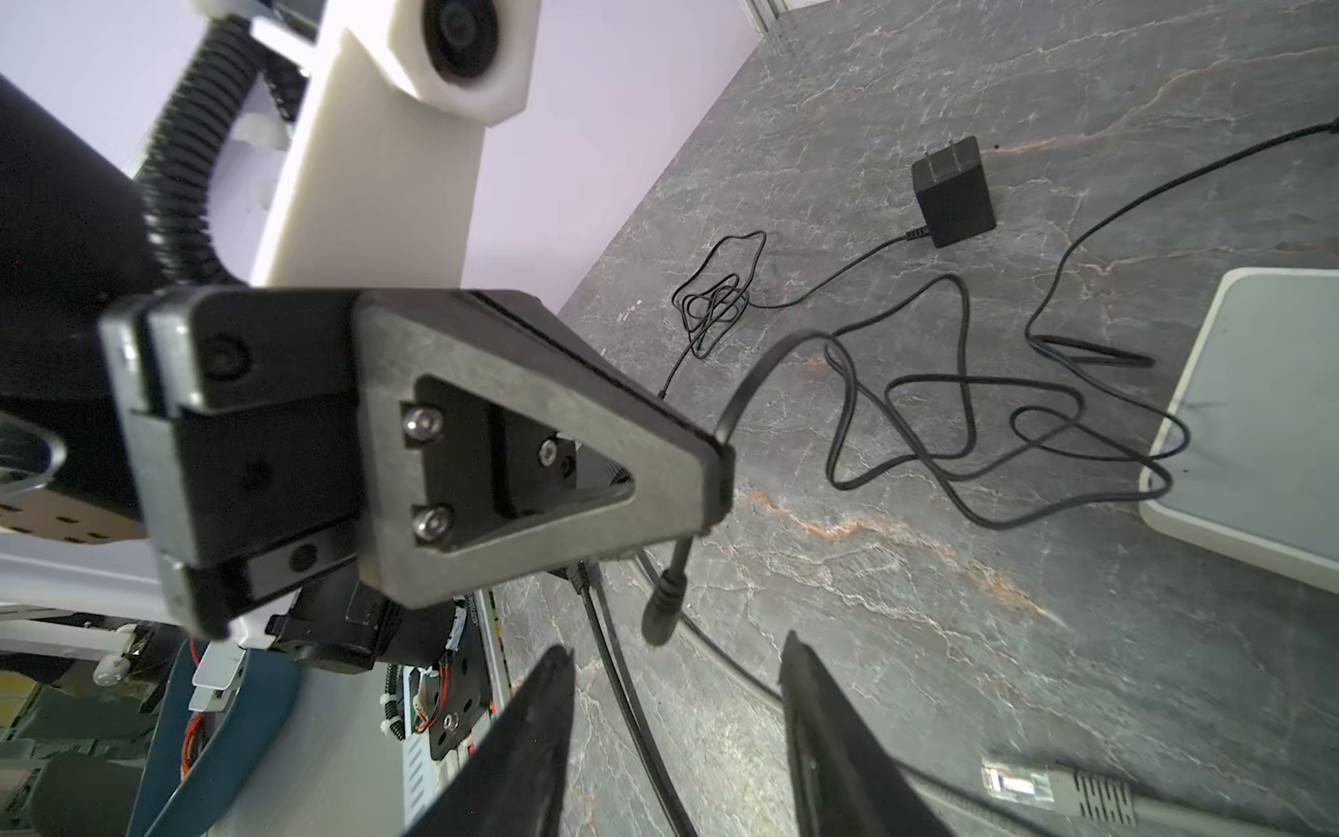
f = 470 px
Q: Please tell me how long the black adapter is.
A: 5.3 cm
